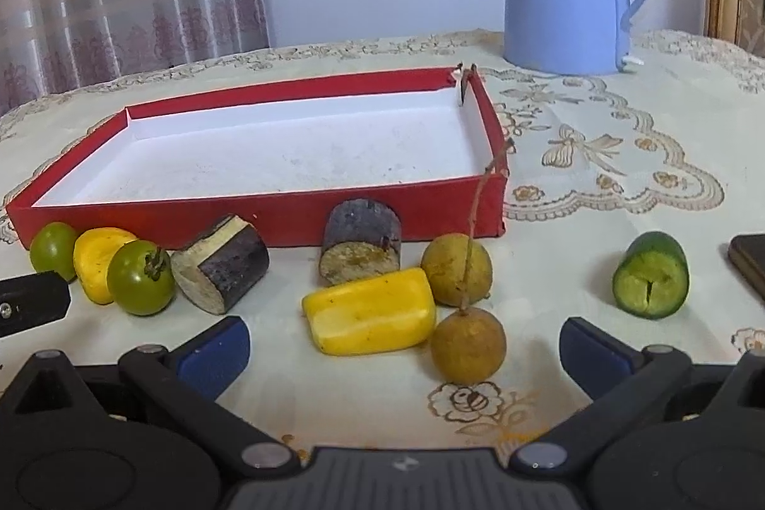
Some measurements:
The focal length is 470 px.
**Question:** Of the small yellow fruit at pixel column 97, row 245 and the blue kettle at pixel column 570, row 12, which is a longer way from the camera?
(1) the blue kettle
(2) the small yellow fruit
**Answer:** 1

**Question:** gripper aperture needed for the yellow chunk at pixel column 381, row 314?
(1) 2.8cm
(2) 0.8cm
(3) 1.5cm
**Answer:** 1

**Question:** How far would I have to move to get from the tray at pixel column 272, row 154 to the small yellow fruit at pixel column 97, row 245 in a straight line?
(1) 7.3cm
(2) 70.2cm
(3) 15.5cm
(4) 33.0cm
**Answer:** 3

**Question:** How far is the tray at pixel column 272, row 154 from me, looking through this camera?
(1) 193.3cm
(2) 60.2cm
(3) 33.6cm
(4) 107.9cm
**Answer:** 3

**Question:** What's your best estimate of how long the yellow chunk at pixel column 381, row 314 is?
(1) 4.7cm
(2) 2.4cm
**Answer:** 1

